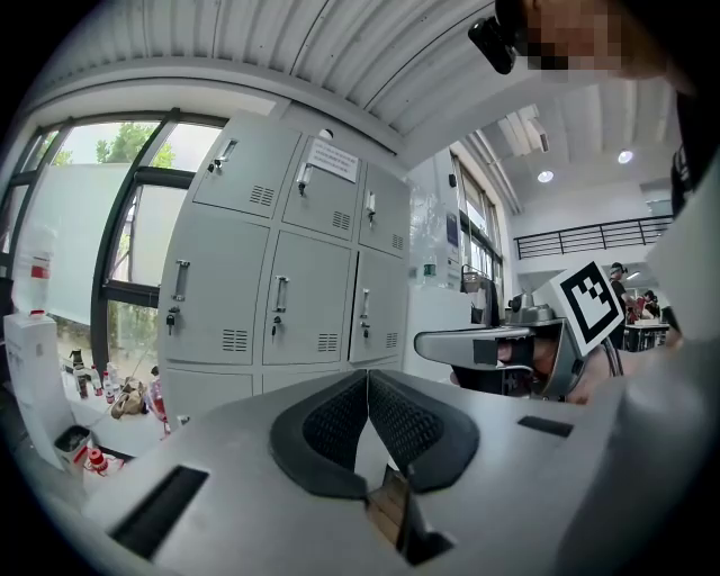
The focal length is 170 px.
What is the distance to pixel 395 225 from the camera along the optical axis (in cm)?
76.8

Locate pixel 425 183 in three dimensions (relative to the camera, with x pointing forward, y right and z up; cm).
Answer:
(175.6, 74.4, 122.6)

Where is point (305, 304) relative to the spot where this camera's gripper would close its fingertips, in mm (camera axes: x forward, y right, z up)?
(416, -190, 0)

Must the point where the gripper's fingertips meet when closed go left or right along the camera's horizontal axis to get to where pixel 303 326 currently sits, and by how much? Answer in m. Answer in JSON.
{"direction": "left", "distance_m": 0.197}

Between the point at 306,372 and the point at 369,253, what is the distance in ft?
1.622

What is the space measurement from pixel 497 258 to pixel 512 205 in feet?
8.672

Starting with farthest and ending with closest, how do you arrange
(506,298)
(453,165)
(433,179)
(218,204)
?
(506,298) > (453,165) > (433,179) > (218,204)

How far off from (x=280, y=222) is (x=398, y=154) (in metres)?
1.631

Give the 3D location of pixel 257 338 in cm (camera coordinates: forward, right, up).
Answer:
(43.8, -30.7, -14.7)

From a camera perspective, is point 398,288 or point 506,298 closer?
point 398,288

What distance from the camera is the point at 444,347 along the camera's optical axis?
0.463 feet

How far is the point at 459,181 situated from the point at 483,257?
5.836 feet

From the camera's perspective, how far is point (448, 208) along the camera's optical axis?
78.70 inches

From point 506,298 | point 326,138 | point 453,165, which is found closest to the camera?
point 326,138

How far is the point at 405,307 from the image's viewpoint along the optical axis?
2.507 feet

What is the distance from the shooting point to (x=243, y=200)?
42.6 centimetres

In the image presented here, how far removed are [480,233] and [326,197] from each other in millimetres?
3932

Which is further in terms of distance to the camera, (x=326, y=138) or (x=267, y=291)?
(x=326, y=138)

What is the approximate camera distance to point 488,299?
196.2 centimetres

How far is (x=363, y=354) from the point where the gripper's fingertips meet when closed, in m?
0.551

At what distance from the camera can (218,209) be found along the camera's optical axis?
38.5cm

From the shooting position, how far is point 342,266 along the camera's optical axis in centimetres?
60.6

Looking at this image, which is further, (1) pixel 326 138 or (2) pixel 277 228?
(1) pixel 326 138

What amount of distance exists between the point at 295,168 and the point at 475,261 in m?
3.621

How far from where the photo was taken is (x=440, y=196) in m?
1.919

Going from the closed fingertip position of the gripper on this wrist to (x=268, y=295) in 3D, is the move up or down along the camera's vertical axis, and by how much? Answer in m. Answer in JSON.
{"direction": "up", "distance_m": 0.031}

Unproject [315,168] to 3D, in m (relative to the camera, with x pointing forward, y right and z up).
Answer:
(0.559, -0.179, 0.457)
